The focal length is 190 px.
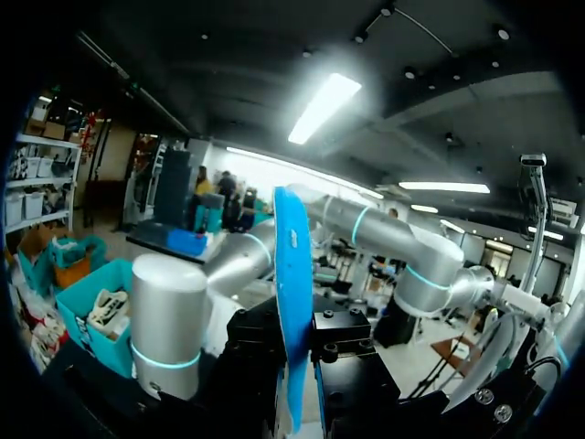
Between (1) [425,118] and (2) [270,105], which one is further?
(2) [270,105]

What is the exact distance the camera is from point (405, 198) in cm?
526.4

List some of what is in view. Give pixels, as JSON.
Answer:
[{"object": "insole", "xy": [292, 302]}]

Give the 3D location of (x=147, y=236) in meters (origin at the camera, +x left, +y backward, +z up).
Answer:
(1.278, -1.228, -0.081)

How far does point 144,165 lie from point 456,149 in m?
6.052

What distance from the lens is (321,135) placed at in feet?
13.148

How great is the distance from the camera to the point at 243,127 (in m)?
4.579

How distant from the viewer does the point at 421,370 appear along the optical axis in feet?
4.371

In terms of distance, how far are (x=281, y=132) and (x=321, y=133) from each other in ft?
3.567

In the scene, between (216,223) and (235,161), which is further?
(235,161)

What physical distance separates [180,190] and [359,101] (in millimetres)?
2594

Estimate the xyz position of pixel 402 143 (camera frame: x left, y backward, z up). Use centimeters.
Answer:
(-192.3, -306.1, 158.7)

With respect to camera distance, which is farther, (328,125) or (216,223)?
(328,125)

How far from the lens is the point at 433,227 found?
5.547 meters

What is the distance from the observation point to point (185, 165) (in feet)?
4.826

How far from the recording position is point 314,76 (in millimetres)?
2013

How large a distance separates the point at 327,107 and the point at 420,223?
17.701ft

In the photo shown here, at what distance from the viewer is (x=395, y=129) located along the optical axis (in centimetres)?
252.9
